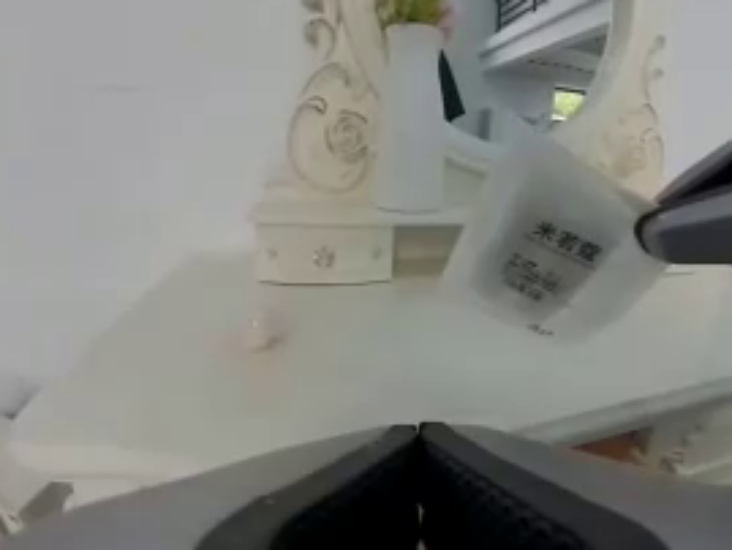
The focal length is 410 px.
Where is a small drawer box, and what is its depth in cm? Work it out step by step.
Location: (322, 251)
Endpoints: (257, 253), (393, 253)
Span in pixels = 393 - 257 = 136 px
Real span ≈ 16.9 cm
Distance from the camera = focal length · real span / span in pixels = 410 · 16.9 / 136 = 50.9 cm
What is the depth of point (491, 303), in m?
0.255
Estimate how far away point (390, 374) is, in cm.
31.6
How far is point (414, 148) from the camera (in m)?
0.516
